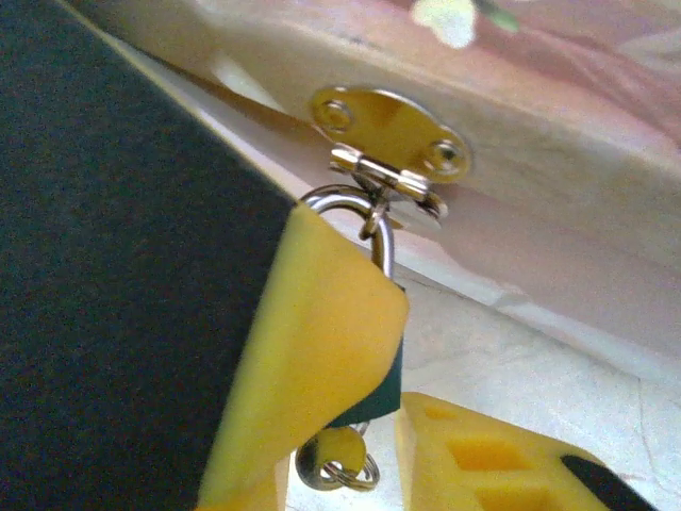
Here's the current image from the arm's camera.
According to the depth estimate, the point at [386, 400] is 7.7 cm from the camera.
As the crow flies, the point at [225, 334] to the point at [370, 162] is 3.9 cm.
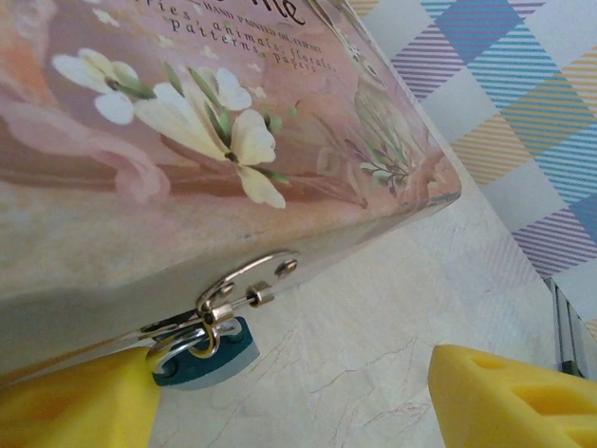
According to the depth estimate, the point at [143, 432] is 8.4 cm from the camera.
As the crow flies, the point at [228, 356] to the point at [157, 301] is 3.7 cm.
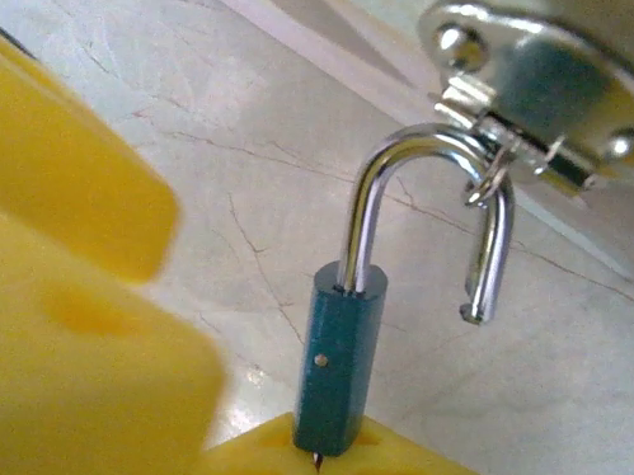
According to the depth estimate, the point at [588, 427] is 10.6 cm from the camera.
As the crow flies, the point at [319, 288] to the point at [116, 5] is 11.0 cm.
